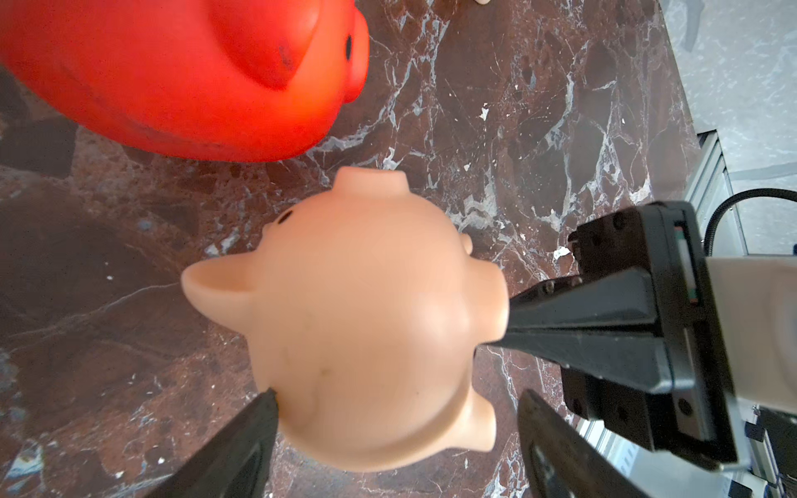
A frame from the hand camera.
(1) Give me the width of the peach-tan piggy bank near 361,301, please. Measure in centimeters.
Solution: 8.4 centimeters
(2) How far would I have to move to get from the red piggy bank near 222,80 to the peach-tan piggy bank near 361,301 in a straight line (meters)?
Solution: 0.072 meters
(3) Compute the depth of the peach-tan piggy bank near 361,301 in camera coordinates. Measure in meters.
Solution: 0.085 meters
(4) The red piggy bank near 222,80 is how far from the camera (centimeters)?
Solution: 7.9 centimeters
